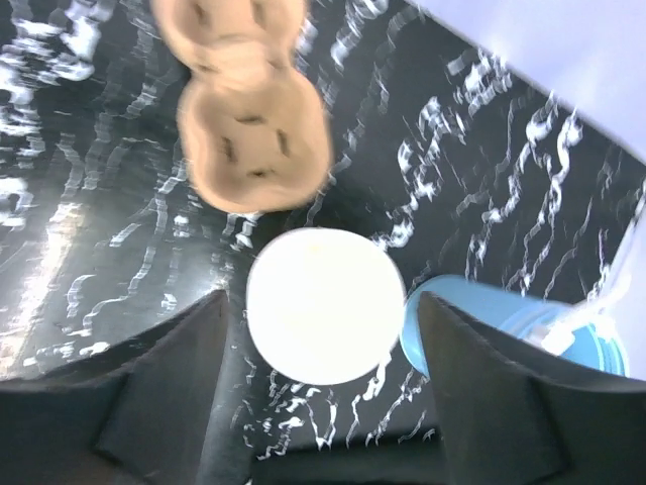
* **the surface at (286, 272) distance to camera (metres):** 0.230
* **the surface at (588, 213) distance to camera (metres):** 0.438
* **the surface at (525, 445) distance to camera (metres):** 0.069
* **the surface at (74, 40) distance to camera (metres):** 0.321
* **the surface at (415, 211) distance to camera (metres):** 0.394
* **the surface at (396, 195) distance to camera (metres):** 0.388
